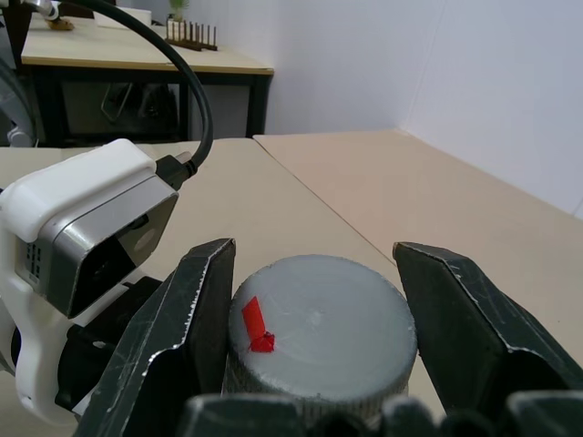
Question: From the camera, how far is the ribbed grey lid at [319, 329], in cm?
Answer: 8.0 cm

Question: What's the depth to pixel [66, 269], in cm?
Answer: 9.8 cm

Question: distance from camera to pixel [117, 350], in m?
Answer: 0.061 m

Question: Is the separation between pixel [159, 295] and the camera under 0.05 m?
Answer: No

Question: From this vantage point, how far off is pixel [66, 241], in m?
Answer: 0.095 m

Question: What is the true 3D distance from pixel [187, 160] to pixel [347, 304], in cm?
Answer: 9.1 cm

